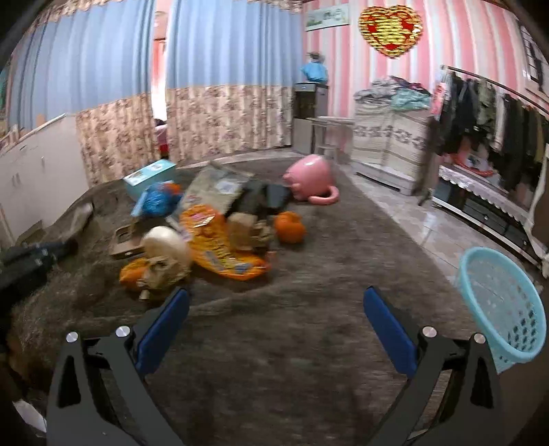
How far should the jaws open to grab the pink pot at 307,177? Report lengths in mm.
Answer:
About 78 millimeters
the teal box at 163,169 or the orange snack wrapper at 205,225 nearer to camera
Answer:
The orange snack wrapper
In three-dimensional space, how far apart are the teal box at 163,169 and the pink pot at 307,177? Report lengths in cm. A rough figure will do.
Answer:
About 30 centimeters
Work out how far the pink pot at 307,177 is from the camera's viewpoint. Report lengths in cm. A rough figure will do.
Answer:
About 36 centimeters
